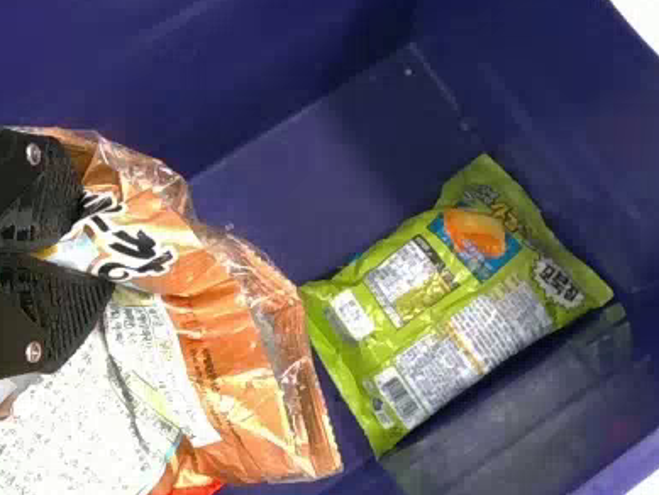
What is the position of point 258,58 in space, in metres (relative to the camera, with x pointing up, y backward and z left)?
(0.088, -0.310, 0.033)

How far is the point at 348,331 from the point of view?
12.75 inches

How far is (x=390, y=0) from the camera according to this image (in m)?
0.335

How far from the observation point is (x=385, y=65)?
376 mm

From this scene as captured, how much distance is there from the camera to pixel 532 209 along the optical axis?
0.348m

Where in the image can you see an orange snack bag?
(256, 380)

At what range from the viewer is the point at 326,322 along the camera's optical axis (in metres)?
0.326

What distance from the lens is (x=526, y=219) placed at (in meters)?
0.345

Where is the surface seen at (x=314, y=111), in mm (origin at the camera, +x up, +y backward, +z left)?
(76, -371, 9)

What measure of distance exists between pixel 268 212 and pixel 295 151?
37 mm

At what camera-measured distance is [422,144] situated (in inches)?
14.36

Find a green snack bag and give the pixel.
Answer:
(449, 311)

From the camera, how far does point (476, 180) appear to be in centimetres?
35.2
